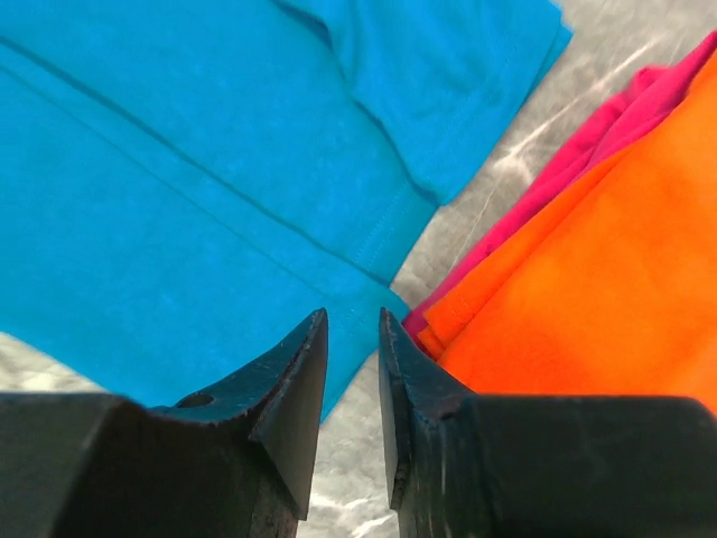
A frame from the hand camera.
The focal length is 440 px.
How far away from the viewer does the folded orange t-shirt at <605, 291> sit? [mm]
That's 177mm.
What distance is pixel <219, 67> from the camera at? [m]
Looks like 0.178m.
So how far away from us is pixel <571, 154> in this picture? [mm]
Roughly 205mm.
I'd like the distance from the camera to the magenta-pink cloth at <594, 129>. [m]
The magenta-pink cloth at <594, 129> sits about 0.204m away.
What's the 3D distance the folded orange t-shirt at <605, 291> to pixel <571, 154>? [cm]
6.9cm
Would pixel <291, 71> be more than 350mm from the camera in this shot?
no
